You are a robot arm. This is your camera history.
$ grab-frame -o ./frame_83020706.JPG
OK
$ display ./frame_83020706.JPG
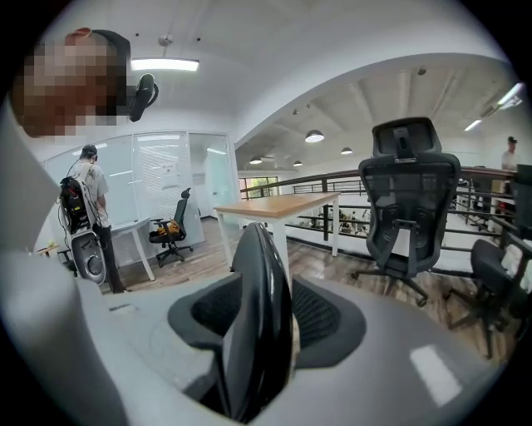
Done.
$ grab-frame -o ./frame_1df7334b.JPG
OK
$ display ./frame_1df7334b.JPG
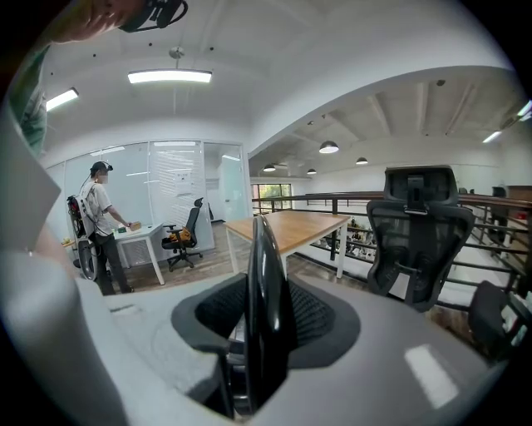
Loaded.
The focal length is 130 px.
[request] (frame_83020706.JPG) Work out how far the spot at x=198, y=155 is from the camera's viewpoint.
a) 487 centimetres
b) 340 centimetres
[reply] b
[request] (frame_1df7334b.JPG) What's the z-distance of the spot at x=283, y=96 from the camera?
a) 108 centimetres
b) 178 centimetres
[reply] b
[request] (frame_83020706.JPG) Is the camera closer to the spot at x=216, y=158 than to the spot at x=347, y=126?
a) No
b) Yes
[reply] b
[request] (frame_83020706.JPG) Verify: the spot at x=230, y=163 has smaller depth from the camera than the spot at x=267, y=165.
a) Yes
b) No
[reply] a
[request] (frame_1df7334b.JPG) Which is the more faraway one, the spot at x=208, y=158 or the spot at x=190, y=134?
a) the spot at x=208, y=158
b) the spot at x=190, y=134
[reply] a
